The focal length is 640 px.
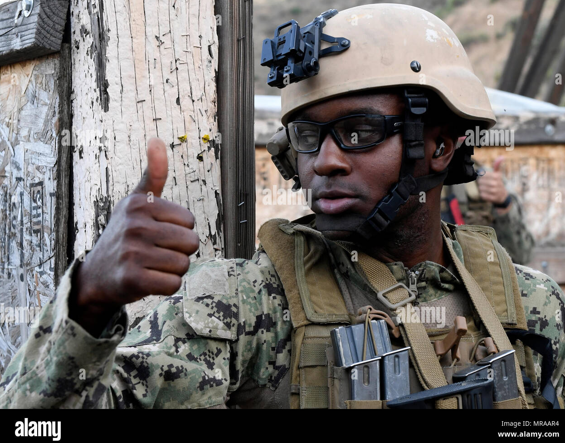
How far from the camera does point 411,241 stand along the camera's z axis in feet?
7.78

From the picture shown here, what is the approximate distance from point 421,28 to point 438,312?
40.6 inches

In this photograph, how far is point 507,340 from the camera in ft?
7.20

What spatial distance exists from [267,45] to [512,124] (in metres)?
5.45

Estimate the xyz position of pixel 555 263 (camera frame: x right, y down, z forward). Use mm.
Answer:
(2986, 459, 7004)

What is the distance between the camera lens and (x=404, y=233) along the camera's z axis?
7.70 feet

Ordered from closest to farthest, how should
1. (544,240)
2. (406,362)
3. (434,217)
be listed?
1. (406,362)
2. (434,217)
3. (544,240)

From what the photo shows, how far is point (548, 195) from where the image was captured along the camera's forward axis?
6.93 meters

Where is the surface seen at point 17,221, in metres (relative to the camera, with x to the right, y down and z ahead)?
(-0.99, 0.00, 2.40)

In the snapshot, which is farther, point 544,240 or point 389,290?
point 544,240

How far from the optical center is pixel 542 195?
6.92m

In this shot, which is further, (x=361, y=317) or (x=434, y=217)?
(x=434, y=217)

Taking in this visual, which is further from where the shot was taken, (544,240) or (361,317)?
(544,240)

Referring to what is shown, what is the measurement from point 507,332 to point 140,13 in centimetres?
169

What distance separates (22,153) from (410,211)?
1.44m

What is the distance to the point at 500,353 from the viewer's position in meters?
2.08

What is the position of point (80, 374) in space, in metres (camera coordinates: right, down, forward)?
(-0.47, 0.35, 1.49)

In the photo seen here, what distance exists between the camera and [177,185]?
2272 millimetres

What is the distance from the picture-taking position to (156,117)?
2.23 m

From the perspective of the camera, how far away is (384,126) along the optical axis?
218cm

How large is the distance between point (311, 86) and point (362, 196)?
1.39 ft

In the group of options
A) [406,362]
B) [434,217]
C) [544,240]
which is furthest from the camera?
[544,240]

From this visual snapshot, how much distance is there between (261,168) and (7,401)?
533 centimetres
